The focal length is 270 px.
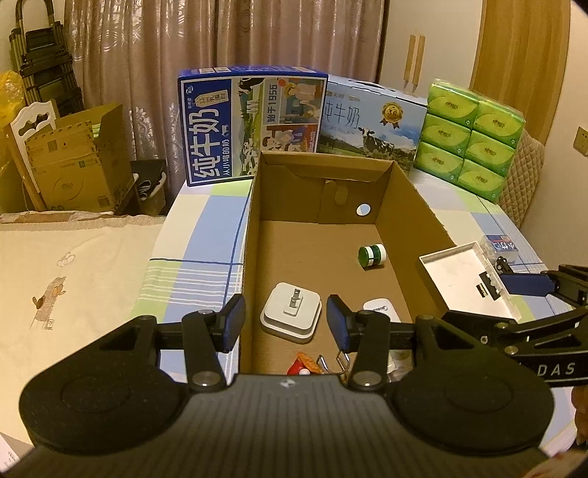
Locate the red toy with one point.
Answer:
[296,368]

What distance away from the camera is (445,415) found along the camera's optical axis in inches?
1.64

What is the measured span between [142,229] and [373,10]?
5.001 ft

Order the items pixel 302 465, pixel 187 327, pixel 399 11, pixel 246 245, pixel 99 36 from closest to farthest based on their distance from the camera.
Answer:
pixel 302 465 < pixel 187 327 < pixel 246 245 < pixel 399 11 < pixel 99 36

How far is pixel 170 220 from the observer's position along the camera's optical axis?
1.486 ft

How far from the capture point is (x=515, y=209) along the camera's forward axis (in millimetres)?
783

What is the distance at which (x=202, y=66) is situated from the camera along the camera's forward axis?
1.247 metres

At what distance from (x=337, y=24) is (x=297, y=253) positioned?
1.328 metres

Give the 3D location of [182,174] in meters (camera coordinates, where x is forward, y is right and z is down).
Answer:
(1.619, -0.663, -0.369)

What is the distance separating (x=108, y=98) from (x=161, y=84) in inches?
14.55

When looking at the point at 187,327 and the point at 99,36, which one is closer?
the point at 187,327

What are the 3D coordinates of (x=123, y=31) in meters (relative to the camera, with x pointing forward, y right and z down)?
(1.014, -0.921, -1.132)

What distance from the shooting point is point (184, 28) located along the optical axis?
1.080 meters

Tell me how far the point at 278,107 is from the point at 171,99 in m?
1.177

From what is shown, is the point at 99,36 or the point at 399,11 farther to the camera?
the point at 99,36

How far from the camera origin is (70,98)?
1143 millimetres

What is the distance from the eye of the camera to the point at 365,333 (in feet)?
0.281

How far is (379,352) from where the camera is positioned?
72 millimetres
